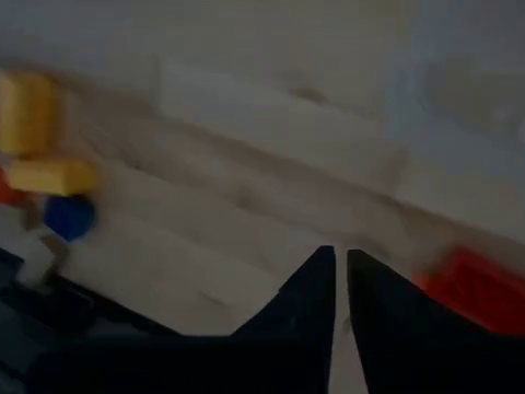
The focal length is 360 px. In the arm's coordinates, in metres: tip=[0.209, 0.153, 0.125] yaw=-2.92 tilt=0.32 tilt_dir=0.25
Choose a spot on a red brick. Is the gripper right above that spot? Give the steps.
Red brick: pixel (491, 292)
Spot straight below the gripper: (390, 156)
Offset right in the picture ~ 0.069 m
Offset up in the picture ~ -0.074 m
Picture right, in the arm's axes = (cos(yaw), sin(yaw)) = (cos(-2.92), sin(-2.92)) = (-0.976, -0.220)
Picture up, in the arm's axes = (-sin(yaw), cos(yaw)) = (0.220, -0.976)
Move = offset right * picture right + offset up * picture up = 0.069 * (-0.976, -0.220) + (-0.074) * (0.220, -0.976) = (-0.084, 0.057) m
Goal = tip + move = (0.209, 0.153) + (-0.084, 0.057) = (0.125, 0.210) m
Length of the move = sqrt((-0.084)**2 + 0.057**2) = 0.102 m
Lined up (within 0.02 m)? 0.102 >= 0.02, so no
